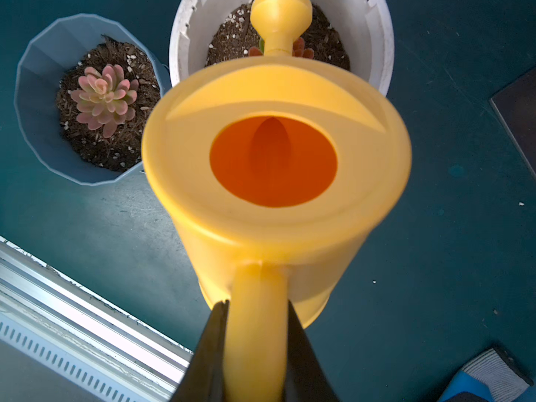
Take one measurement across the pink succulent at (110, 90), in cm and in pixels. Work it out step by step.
Real span ≈ 6.1 cm
Edges: (88, 126), (123, 71)
Span in the image = √((123 - 88)² + (126 - 71)²) = 65 px
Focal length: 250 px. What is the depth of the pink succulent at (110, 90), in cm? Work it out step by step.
Distance from the camera = focal length × real span / span in the image = 250 × 6.1 / 65 = 23.5 cm
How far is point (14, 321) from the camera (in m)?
0.396
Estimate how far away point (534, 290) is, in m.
0.338
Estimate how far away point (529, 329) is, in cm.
34.4
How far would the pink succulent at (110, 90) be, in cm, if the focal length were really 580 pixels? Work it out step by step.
Distance from the camera = focal length × real span / span in the image = 580 × 6.1 / 65 = 54.4 cm
